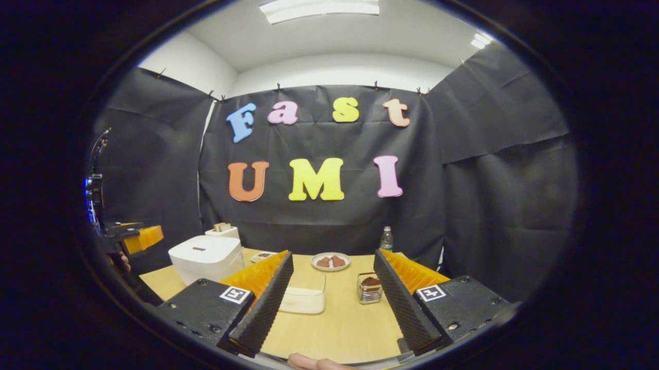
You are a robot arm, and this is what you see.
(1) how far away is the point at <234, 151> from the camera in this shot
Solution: The depth of the point at <234, 151> is 40.8 in.
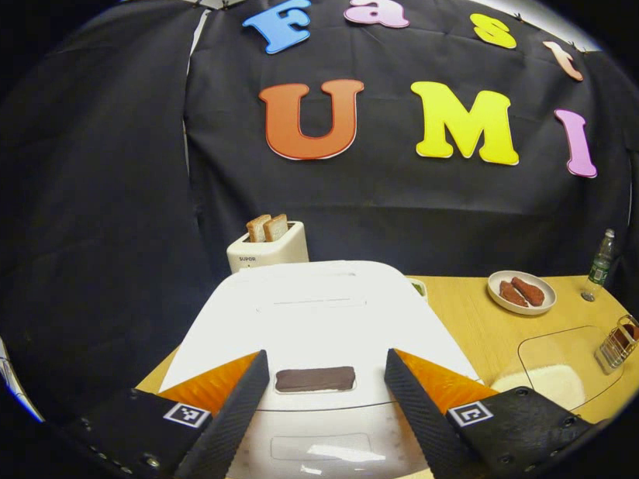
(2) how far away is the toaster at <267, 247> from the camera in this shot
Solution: The depth of the toaster at <267, 247> is 18.6 in.
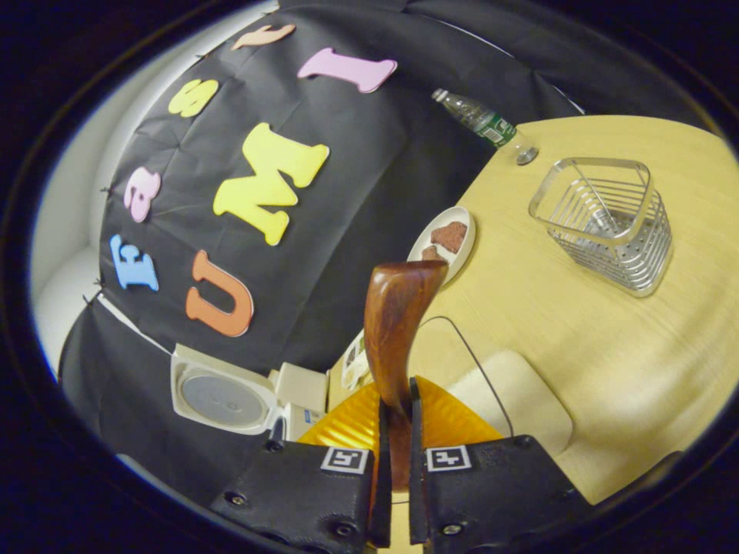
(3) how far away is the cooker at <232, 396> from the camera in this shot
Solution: The depth of the cooker at <232, 396> is 14.4 in.
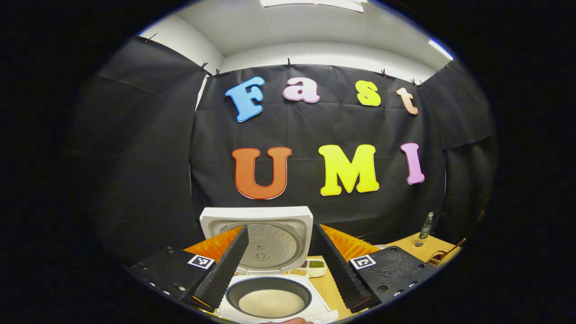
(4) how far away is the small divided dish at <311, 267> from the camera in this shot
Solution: The depth of the small divided dish at <311, 267> is 18.5 in.
